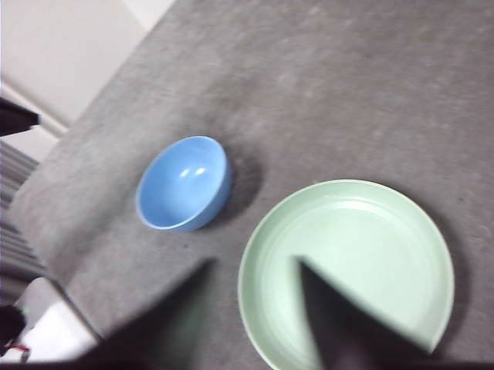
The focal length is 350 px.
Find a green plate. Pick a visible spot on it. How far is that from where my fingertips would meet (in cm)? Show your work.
Where the fingertips would meet: pixel (255, 267), depth ~ 12.3 cm
Green plate: pixel (366, 237), depth ~ 35.0 cm
Ahead = object depth - fingertip depth = 35.0 - 12.3 = 22.7 cm
Right of the fingertips ~ 11.2 cm
Down from the fingertips ~ 2.4 cm
Distance = sqrt(ahead**2 + right**2 + down**2) = sqrt(22.7**2 + 11.2**2 + 2.4**2) = 25.4 cm
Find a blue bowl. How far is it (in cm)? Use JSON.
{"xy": [184, 188], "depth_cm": 49.8}
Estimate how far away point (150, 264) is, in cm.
46.9
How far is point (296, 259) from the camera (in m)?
0.370
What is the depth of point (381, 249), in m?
0.338
